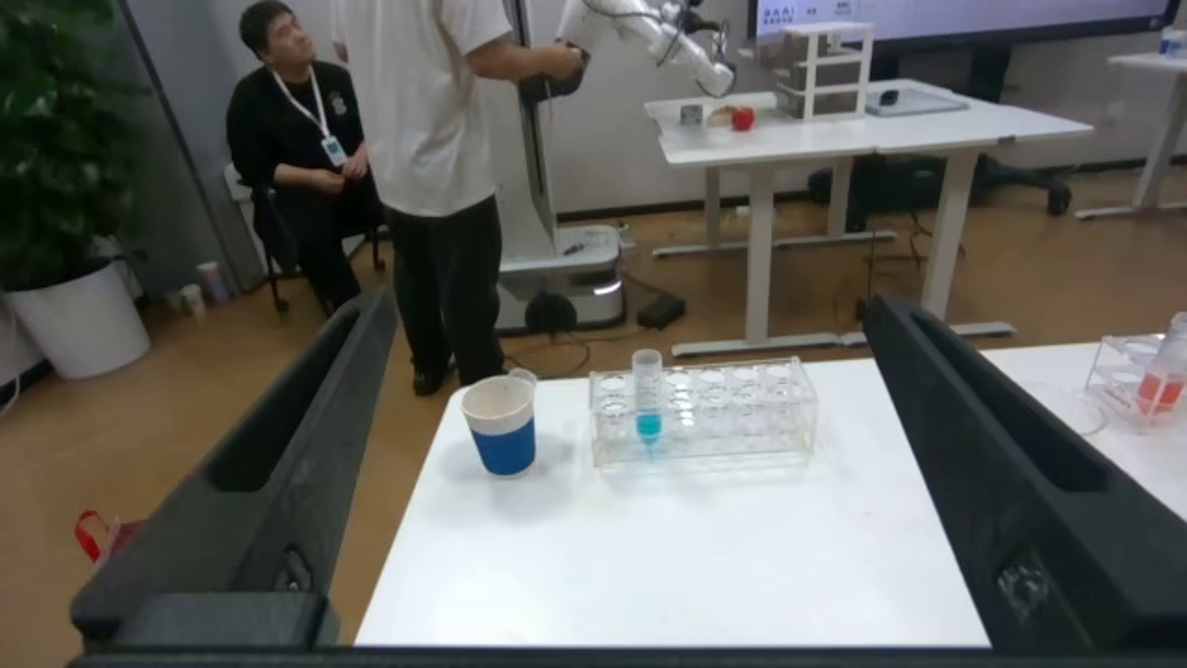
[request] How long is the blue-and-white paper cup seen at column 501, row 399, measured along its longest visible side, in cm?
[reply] It's 10.4 centimetres long.
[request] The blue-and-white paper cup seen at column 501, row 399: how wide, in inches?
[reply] The blue-and-white paper cup seen at column 501, row 399: about 2.6 inches.
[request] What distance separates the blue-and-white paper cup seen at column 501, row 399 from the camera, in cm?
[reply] It's about 65.6 centimetres away.
